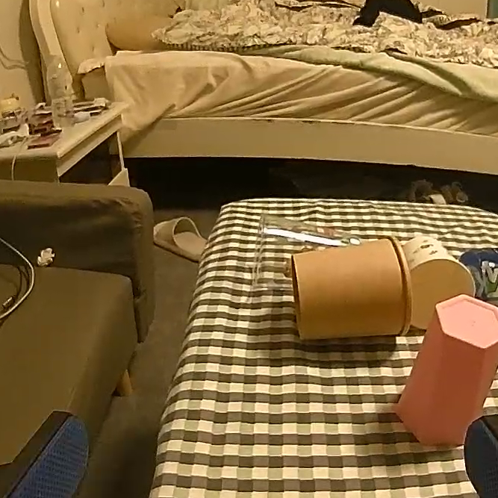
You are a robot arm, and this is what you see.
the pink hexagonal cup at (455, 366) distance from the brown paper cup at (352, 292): 0.108 m
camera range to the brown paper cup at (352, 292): 0.352 m
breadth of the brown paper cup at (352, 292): 0.092 m
